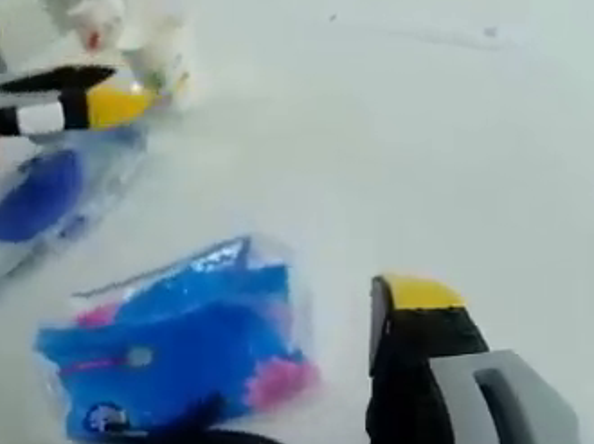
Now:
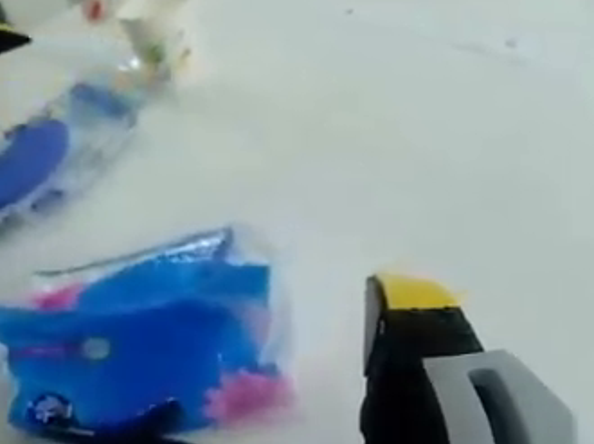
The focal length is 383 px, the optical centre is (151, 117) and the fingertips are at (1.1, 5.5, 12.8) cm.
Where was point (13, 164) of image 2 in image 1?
[32, 196]
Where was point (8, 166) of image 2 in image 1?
[27, 198]
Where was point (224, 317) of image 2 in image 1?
[250, 315]
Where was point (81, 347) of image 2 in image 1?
[127, 357]
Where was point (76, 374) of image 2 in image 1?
[124, 382]
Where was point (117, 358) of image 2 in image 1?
[160, 362]
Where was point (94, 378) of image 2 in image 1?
[141, 383]
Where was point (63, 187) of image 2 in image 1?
[86, 214]
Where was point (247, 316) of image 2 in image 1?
[271, 312]
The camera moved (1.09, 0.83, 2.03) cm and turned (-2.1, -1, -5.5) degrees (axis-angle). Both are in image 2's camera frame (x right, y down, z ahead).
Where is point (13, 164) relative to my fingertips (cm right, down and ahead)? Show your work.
Same point in image 1: (32, 196)
Lens distortion: small
With the camera's turn undone = (32, 196) rotated by (2.1, 1, 5.5) degrees = (34, 170)
Shift in x = 34 - 13 = 21 px
Pixels from centre = 34 - 151 = -117 px
Depth = (focal length * move right - pixels from centre * move ahead) / shift = (383 * 1.09 - (-117) * 2.03) / 21 = (417.47 - (-237.51)) / 21 = 654.98 / 21 = 31.2 cm
Right of the camera ≈ -11.8 cm
Down from the camera ≈ 4.1 cm
From the fingertips = (right, down, depth) - fingertips = (-11.8, 4.1, 31.2) - (1.1, 5.5, 12.8) = (-12.9, -1.4, 18.4) cm
Would closing now pinch that exact spot? no
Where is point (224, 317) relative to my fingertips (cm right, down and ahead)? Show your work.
Same point in image 1: (250, 315)
Lens distortion: too large to triangulate
Depth ≈ 14.2 cm
Right of the camera ≈ 3.0 cm
Down from the camera ≈ 8.4 cm
From the fingertips = (right, down, depth) - fingertips = (3.0, 8.4, 14.2) - (1.1, 5.5, 12.8) = (1.9, 2.9, 1.4) cm
Would closing now pinch that exact spot? no
